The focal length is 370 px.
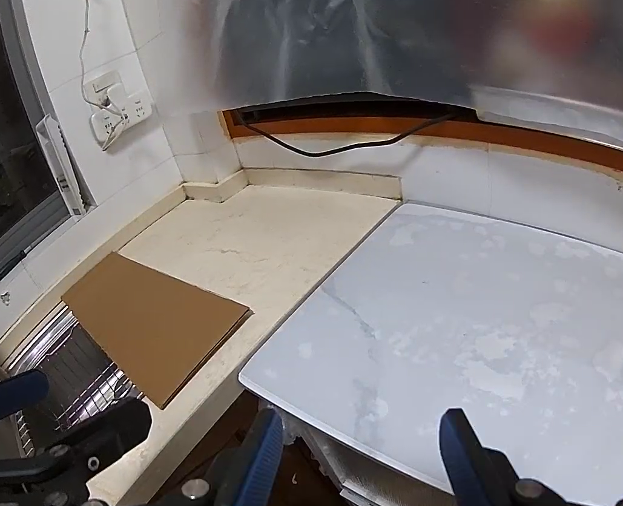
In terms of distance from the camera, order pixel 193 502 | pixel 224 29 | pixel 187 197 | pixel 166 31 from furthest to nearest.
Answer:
1. pixel 187 197
2. pixel 166 31
3. pixel 224 29
4. pixel 193 502

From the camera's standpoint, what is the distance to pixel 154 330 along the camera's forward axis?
0.473m

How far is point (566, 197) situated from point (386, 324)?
30.0 centimetres

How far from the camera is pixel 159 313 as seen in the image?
1.647 ft

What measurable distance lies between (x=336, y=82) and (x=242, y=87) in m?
0.161

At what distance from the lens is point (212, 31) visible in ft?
1.764

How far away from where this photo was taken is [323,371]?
357 mm

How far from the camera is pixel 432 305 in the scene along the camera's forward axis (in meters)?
0.392

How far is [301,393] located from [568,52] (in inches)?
18.00

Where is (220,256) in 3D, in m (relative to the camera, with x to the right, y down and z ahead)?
(-0.150, 0.002, 0.598)

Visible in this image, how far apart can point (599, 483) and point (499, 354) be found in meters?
0.160

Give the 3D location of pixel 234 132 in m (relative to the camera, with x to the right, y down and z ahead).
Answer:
(-0.170, -0.263, 0.768)

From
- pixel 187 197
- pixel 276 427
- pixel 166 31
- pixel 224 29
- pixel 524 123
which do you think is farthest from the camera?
pixel 187 197

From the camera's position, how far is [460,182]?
0.512m

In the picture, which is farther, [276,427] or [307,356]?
[307,356]

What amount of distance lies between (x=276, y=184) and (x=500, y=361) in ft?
1.943

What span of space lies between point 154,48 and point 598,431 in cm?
93.8

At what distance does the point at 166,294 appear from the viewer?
21.12 inches

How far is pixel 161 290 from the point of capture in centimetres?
55.1

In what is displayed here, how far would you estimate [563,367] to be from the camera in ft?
0.914

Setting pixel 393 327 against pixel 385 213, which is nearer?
pixel 393 327

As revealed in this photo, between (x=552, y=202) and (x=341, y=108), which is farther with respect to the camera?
(x=341, y=108)

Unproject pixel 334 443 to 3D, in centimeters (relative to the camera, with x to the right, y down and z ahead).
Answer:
(2.5, 24.5, 43.4)
